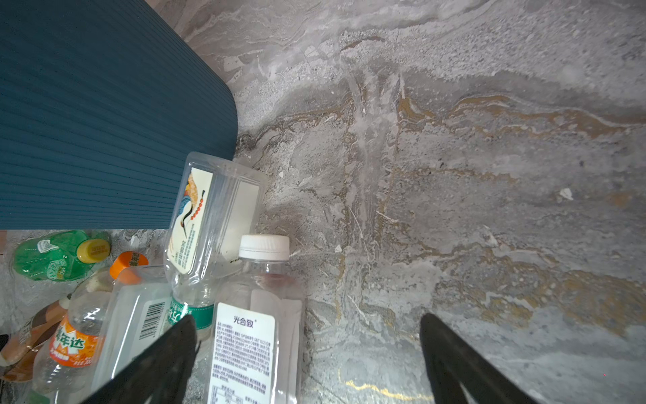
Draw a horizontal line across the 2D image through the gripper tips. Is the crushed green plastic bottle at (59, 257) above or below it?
Above

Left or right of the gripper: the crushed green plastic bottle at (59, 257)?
Left

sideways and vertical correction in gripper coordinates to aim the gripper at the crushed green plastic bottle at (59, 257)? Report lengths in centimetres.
Left by 34.8 cm, down by 12.6 cm

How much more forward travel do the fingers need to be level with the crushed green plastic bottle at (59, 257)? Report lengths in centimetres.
19.2 cm

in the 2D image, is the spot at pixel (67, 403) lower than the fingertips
Yes

